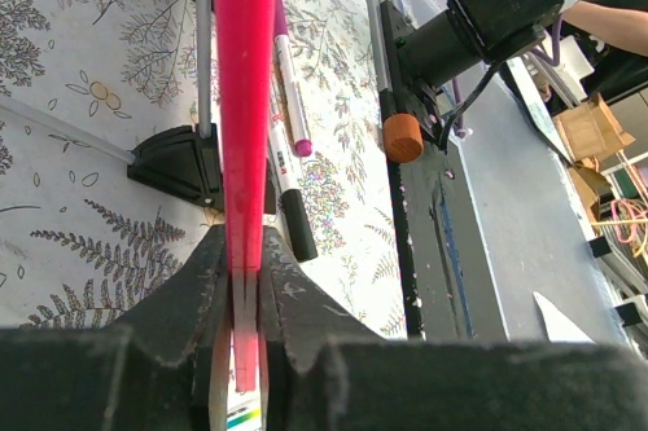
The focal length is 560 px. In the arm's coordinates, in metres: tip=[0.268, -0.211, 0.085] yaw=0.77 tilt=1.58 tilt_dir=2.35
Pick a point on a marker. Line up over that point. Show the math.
Marker: at (300, 130)
Spot straight below the gripper: (93, 332)
Offset right in the image ≈ 0.108 m
Offset up in the image ≈ 0.166 m
Image right, in the arm's axes = (cos(yaw), sin(yaw)) = (cos(0.77), sin(0.77)) = (0.718, 0.696)
Image up, in the arm's axes = (-sin(yaw), cos(yaw)) = (-0.696, 0.718)
Move = offset right · image right + offset up · image up = 0.108 · (0.718, 0.696) + 0.166 · (-0.696, 0.718) = (-0.038, 0.194) m
Goal = tip + move = (0.268, -0.211) + (-0.038, 0.194) = (0.230, -0.017) m
Distance to move = √((-0.038)² + 0.194²) = 0.198 m
Lined up already (within 0.02 m)? 0.198 ≥ 0.02, so no
